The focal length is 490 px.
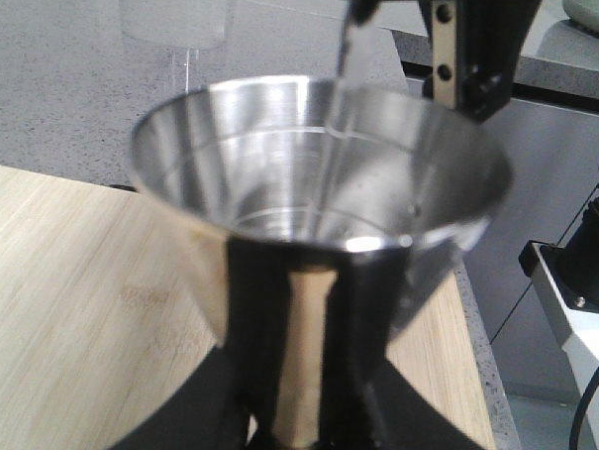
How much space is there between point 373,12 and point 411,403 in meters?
0.099

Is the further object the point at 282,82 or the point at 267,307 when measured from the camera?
the point at 282,82

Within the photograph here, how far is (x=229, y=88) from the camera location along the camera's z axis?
110mm

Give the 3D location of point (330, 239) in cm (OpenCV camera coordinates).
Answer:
(0.9, 0.4, 13.6)

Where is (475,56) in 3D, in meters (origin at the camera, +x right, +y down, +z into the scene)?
(0.045, -0.043, 0.125)

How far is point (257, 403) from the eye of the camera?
0.074 meters

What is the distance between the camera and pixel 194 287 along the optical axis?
0.073m

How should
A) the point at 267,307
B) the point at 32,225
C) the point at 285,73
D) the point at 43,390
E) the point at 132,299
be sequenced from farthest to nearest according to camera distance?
the point at 285,73, the point at 32,225, the point at 132,299, the point at 43,390, the point at 267,307

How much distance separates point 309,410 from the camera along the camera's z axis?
0.244 ft

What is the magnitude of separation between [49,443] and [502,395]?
0.182 metres

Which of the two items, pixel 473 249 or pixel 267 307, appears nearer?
pixel 267 307

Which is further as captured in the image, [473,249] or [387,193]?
[473,249]

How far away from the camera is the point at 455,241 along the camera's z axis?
0.222 ft

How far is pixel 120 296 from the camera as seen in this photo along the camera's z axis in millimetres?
214

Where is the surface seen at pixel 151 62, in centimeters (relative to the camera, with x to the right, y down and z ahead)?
(-13.5, -14.8, 44.4)

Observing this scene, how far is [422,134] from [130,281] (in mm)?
158

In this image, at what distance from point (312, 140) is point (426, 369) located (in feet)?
0.435

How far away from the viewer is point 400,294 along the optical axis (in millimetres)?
64

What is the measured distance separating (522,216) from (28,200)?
0.748 metres

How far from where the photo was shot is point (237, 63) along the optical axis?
0.480m

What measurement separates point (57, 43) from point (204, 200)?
41.2 centimetres

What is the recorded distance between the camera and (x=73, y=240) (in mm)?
235

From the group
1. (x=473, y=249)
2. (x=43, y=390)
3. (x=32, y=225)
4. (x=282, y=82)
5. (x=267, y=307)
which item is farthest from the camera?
(x=473, y=249)
